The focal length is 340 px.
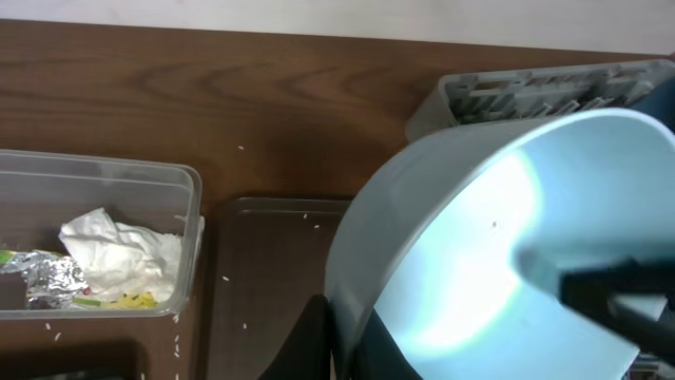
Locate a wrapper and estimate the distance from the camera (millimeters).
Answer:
(47, 277), 323 millimeters

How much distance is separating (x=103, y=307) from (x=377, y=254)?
1.139 feet

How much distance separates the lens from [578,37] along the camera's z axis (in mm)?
668

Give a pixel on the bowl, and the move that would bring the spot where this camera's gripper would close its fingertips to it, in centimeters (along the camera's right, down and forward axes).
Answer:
(496, 243), offset (6.5, -1.2, 4.4)

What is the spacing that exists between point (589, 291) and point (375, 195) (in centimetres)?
8.6

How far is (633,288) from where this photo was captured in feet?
0.356

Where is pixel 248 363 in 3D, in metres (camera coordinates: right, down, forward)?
(-0.093, 0.175, 0.344)

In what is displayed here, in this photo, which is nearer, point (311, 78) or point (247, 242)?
point (247, 242)

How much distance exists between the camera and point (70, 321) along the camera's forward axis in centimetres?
32.7

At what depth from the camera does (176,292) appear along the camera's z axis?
12.67 inches

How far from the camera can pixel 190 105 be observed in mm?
455

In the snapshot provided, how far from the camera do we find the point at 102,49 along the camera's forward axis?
459 millimetres

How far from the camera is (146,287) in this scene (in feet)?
1.080

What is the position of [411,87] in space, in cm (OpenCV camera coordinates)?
(11.7, -16.8, 55.8)

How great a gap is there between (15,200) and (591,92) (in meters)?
0.814

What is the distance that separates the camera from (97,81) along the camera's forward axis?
0.438m

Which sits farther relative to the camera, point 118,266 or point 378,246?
point 118,266

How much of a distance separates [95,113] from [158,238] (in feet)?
0.634

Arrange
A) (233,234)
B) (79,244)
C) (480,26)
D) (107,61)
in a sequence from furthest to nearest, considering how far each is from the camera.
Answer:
(480,26) > (107,61) > (233,234) > (79,244)
